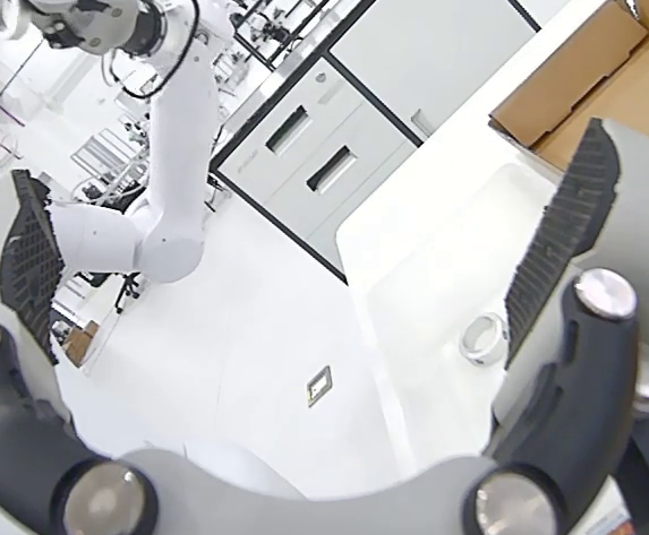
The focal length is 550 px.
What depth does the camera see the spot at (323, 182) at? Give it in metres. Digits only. 1.20
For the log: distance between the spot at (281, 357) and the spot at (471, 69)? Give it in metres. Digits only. 1.77
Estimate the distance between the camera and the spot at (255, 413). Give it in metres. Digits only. 2.48
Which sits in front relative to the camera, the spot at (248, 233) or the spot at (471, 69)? spot at (471, 69)
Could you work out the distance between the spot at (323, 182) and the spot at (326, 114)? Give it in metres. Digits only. 0.16
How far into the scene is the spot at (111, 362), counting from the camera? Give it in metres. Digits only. 4.31
